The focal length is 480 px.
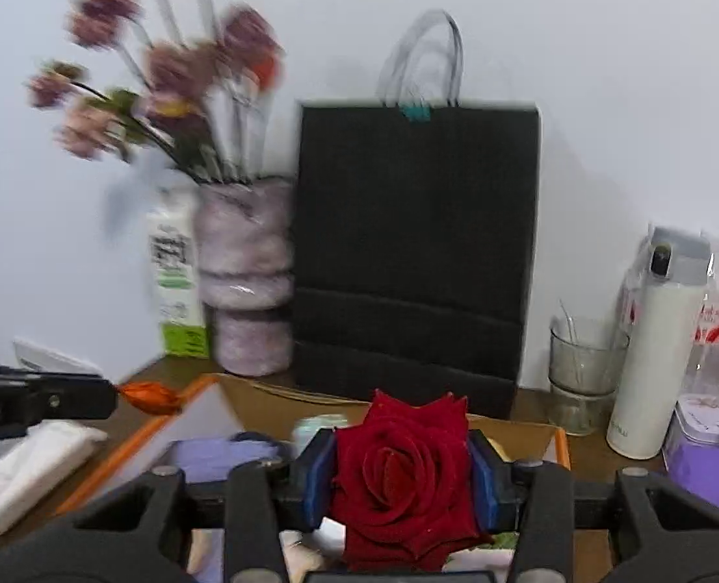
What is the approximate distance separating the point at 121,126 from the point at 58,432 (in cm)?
33.5

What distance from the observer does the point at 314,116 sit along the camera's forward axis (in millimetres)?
472

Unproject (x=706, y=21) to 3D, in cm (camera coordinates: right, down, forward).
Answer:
(36.1, -30.4, 36.0)

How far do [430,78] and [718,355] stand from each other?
446 millimetres

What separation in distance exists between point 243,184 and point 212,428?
0.26 metres

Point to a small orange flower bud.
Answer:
(153,397)

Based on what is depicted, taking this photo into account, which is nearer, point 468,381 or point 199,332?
point 468,381

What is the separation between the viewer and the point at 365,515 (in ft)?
0.35

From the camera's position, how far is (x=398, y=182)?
45.4 centimetres

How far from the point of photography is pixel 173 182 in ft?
2.28

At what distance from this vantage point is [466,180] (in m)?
0.42

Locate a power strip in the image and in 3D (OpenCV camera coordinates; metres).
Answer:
[29,475], at (-0.310, 0.161, 0.346)

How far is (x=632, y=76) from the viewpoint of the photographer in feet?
1.37

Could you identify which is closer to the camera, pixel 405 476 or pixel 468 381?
pixel 405 476

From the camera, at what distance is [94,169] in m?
0.76

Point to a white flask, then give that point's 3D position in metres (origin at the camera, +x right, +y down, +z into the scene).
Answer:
(660, 339), at (0.267, 0.039, 0.370)

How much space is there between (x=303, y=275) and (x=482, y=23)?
344 millimetres

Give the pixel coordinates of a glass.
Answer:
(582,371)

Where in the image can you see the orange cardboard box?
(140, 433)

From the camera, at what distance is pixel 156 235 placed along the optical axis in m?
0.59

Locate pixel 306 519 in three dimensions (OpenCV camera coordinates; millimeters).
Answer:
(-11, 45, 89)

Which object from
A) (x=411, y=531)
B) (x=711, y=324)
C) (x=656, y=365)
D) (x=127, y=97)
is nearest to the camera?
(x=411, y=531)
